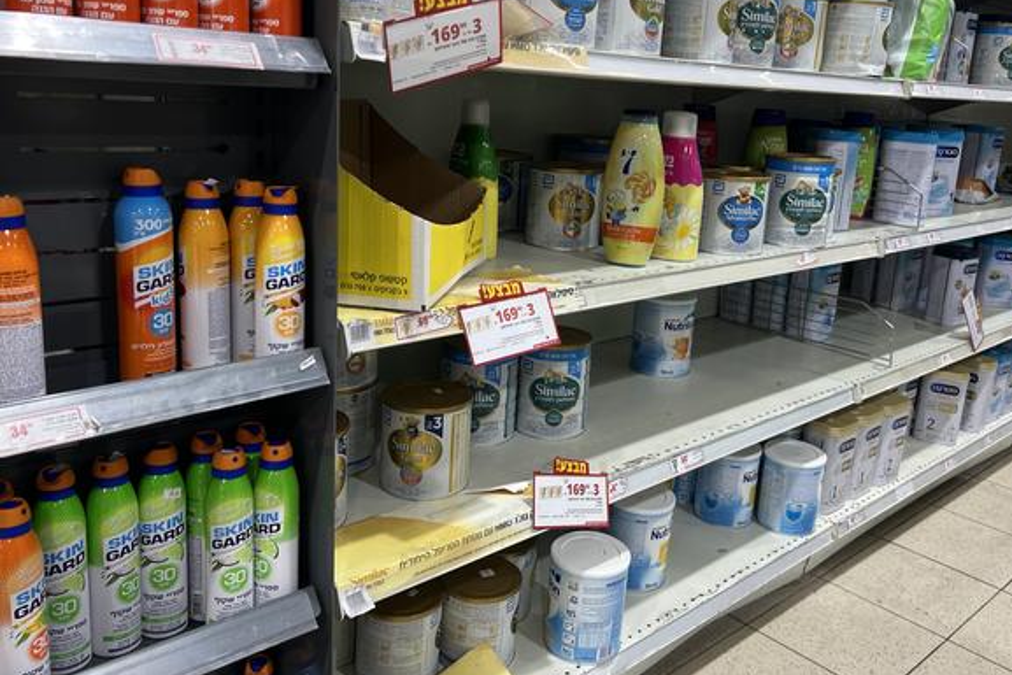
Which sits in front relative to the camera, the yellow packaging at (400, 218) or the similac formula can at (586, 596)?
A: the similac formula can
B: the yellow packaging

B

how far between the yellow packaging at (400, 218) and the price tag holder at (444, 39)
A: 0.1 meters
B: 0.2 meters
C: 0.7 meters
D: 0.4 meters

B

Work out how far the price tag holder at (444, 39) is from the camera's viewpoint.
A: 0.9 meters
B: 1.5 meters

B

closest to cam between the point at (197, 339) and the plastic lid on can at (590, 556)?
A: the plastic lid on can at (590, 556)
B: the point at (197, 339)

B

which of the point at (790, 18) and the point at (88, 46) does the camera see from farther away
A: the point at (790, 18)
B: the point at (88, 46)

A

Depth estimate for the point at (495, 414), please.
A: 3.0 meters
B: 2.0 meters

B

